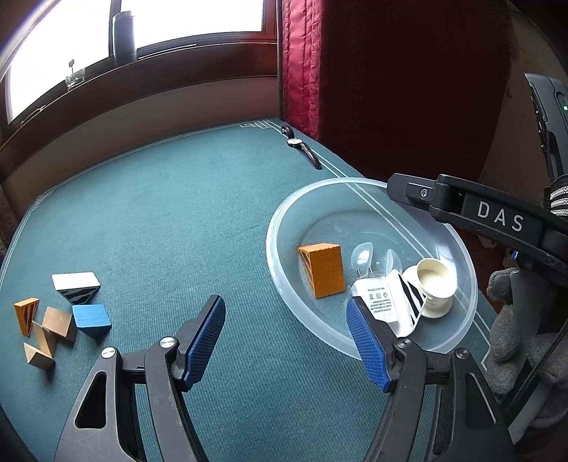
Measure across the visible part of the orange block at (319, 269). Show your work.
Actual span ≈ 3.3 cm
Edge pixels: (306, 273), (342, 264)
Apparent span = √((342 - 306)² + (273 - 264)²) = 37 px
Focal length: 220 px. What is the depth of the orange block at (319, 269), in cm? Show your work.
Distance from the camera = focal length · actual span / apparent span = 220 · 3.3 / 37 = 19.6 cm
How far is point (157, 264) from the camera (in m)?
0.203
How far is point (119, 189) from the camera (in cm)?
29.9
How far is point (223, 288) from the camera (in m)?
0.192
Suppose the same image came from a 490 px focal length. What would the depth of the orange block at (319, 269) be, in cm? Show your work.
Distance from the camera = focal length · actual span / apparent span = 490 · 3.3 / 37 = 43.7 cm
